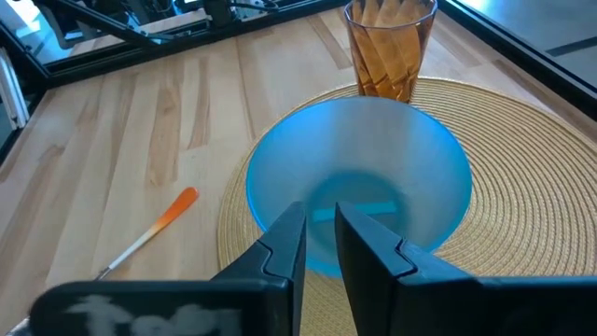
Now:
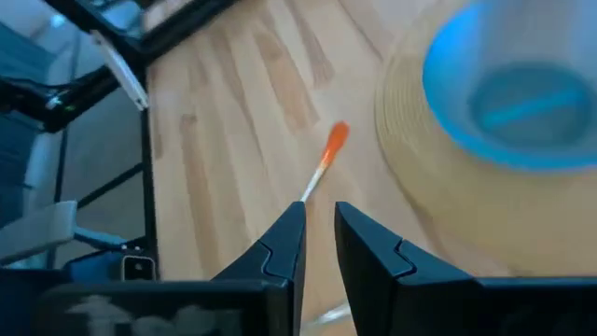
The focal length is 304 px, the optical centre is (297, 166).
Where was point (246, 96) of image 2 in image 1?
[123, 141]
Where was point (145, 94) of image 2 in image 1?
[27, 114]
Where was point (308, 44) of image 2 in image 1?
[200, 108]
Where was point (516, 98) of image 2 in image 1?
[348, 200]
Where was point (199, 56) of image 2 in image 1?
[101, 93]
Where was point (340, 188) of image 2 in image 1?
[163, 254]
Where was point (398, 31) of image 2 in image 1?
[277, 117]
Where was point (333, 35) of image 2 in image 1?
[224, 107]
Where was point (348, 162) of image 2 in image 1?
[182, 230]
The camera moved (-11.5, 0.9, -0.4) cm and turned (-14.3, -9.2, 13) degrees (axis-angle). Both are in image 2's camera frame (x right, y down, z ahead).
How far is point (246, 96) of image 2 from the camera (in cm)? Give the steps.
Match in image 1: (123, 141)
Lens distortion: small
Corrected for the turn = (123, 141) rotated by (14.3, 9.2, -13) degrees = (168, 101)
Disparity in x = 168 - 246 = -78 px
Pixels from centre = 168 - 297 = -129 px
Depth = (focal length · move right - pixels from centre · move ahead) / disparity = (304 · (-11.5) - (-129) · (-0.4)) / (-78) = (-3496 - 51.6) / (-78) = -3547.6 / (-78) = 45.5 cm
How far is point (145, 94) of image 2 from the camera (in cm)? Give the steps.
Match in image 1: (27, 114)
Lens distortion: small
Corrected for the turn = (27, 114) rotated by (14.3, 9.2, -13) degrees = (82, 97)
Disparity in x = 82 - 145 = -63 px
Pixels from centre = 82 - 297 = -215 px
Depth = (focal length · move right - pixels from centre · move ahead) / disparity = (304 · (-11.5) - (-215) · (-0.4)) / (-63) = (-3496 - 86) / (-63) = -3582 / (-63) = 56.9 cm
